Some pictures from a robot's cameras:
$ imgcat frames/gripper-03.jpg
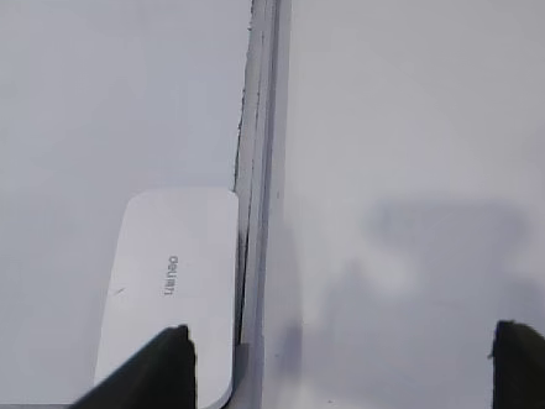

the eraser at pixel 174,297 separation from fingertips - 19.5 cm
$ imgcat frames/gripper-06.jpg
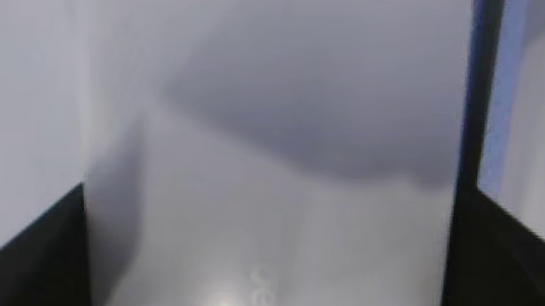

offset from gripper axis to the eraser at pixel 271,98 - right by 0.0 cm, then up by 3.1 cm
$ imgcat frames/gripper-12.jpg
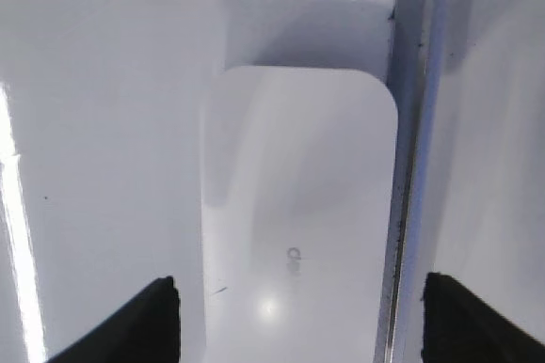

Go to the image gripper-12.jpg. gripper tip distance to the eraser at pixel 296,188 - 4.3 cm
